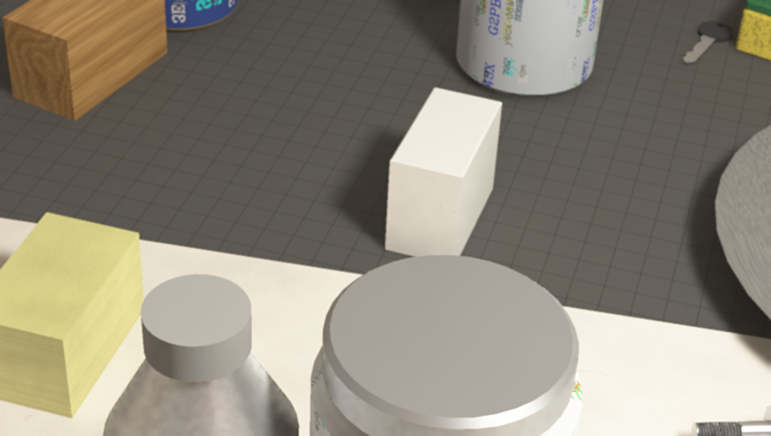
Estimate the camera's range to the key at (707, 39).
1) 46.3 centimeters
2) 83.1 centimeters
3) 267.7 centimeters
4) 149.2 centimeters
2
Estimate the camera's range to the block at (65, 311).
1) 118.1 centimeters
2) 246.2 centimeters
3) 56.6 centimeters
3
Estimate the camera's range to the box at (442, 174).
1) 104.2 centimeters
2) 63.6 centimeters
2
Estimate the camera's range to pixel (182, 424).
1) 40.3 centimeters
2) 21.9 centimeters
1
